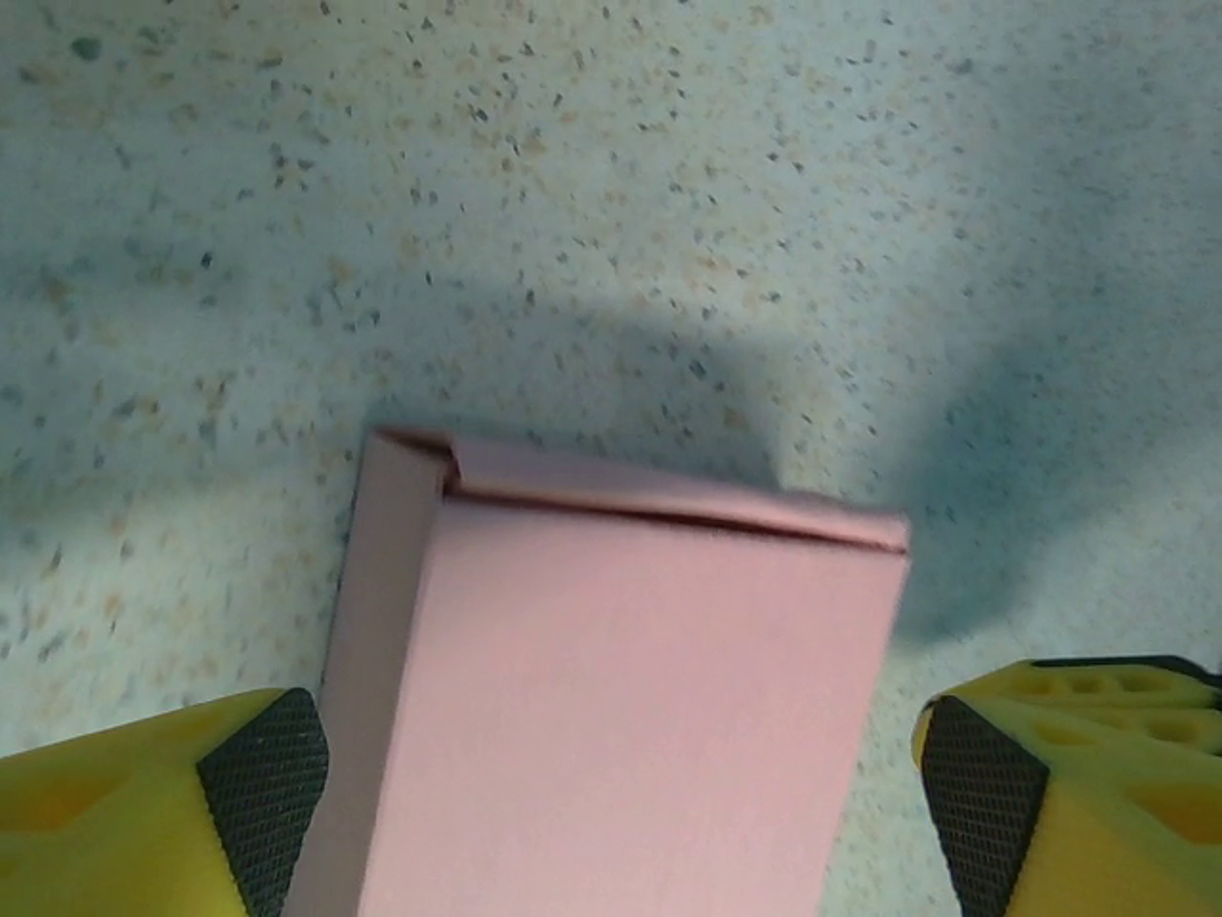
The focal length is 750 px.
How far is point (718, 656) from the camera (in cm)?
13.0
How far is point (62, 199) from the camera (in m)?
0.106
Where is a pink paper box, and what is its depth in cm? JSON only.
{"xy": [600, 677], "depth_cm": 11.8}
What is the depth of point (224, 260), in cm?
11.8
